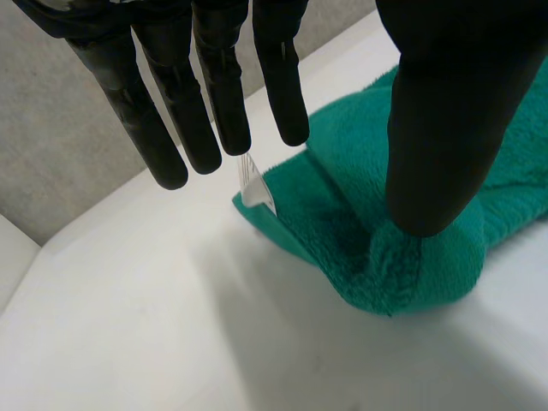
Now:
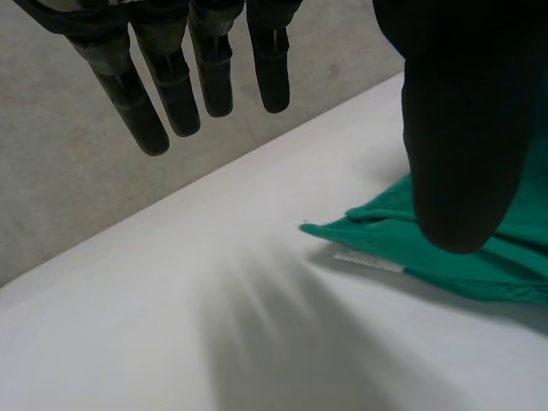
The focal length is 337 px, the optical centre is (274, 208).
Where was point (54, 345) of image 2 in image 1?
[125, 260]
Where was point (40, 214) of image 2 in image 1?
[76, 162]
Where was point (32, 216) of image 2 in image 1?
[68, 164]
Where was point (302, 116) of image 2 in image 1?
[325, 35]
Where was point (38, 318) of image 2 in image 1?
[99, 247]
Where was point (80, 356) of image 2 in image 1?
[156, 260]
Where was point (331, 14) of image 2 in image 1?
out of view
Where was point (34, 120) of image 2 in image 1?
[55, 62]
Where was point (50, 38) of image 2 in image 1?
out of view
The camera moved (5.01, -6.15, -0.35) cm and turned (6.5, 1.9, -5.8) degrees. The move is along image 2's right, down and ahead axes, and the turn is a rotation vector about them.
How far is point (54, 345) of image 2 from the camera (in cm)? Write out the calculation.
Match in image 1: (125, 260)
Lens distortion: small
Corrected for the turn = (125, 260) rotated by (-6.5, -1.9, 5.8) degrees = (101, 284)
Parallax in y = 284 - 345 = -61 px
Pixels from centre = 284 - 208 = 76 px
Depth = (focal length · move down - pixels from centre · move ahead) / parallax = (337 · (-6.15) - 76 · (-0.35)) / (-61) = (-2072.55 - (-26.6)) / (-61) = -2045.95 / (-61) = 33.5 cm
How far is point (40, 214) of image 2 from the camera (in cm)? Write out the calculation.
Match in image 1: (76, 162)
Lens distortion: small
Corrected for the turn = (76, 162) rotated by (-6.5, -1.9, 5.8) degrees = (67, 179)
Parallax in y = 179 - 214 = -35 px
Pixels from centre = 179 - 208 = -29 px
Depth = (focal length · move down - pixels from centre · move ahead) / parallax = (337 · (-6.15) - (-29) · (-0.35)) / (-35) = (-2072.55 - 10.15) / (-35) = -2082.7 / (-35) = 59.5 cm
